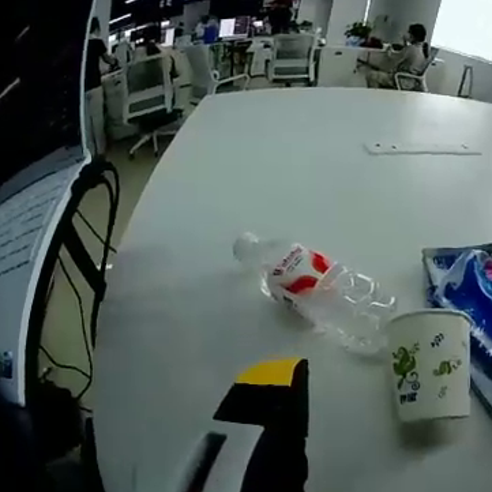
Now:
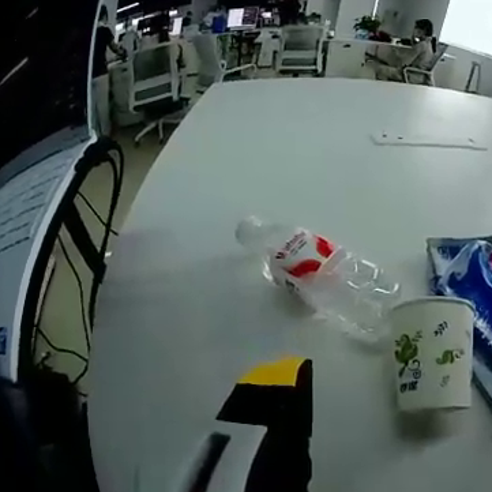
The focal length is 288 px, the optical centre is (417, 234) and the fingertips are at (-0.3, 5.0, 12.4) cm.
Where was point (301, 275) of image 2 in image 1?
[299, 292]
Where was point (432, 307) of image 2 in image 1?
[429, 319]
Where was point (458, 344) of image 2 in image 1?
[455, 355]
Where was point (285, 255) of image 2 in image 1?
[282, 271]
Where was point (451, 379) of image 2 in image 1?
[449, 390]
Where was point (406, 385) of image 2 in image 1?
[405, 396]
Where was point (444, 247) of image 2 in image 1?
[440, 257]
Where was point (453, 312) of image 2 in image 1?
[449, 324]
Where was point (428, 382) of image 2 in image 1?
[427, 393]
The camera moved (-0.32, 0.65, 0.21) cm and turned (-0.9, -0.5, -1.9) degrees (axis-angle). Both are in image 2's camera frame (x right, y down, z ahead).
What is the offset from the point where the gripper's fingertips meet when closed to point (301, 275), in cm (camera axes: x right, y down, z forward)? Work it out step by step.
In image 1: (299, 292)
Lens distortion: too large to triangulate
Depth by eye ≈ 22.0 cm
Right of the camera ≈ -9.4 cm
Down from the camera ≈ 3.4 cm
From the fingertips = (right, down, depth) - fingertips = (-9.4, 3.4, 22.0) - (-0.3, 5.0, 12.4) = (-9.1, -1.6, 9.6) cm
Between the fingers? no
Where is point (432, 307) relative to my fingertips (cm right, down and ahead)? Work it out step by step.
In image 1: (429, 319)
Lens distortion: small
Corrected for the turn = (429, 319) rotated by (0.9, 0.5, 1.9) degrees = (429, 315)
Shift in y = 315 - 307 = 8 px, too small to triangulate
Depth by eye ≈ 20.4 cm
Right of the camera = (x - centre x) · depth / focal length = (432 - 417) · 20.4 / 288 = 1.1 cm
Down from the camera = (y - centre y) · depth / focal length = (307 - 234) · 20.4 / 288 = 5.2 cm
From the fingertips = (right, down, depth) - fingertips = (1.1, 5.2, 20.4) - (-0.3, 5.0, 12.4) = (1.4, 0.2, 8.0) cm
Between the fingers? no
